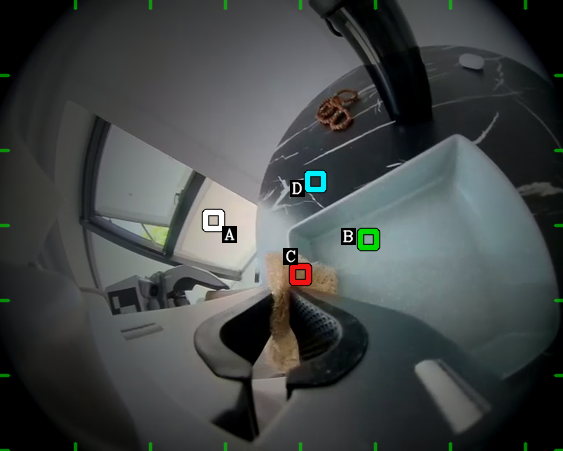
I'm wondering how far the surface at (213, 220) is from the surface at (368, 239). 1115 millimeters.
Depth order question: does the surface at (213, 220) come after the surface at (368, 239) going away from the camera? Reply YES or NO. YES.
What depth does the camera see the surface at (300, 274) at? 109 millimeters.
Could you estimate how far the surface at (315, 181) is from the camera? 211 millimeters.
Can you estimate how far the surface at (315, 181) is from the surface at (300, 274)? 158 millimeters.
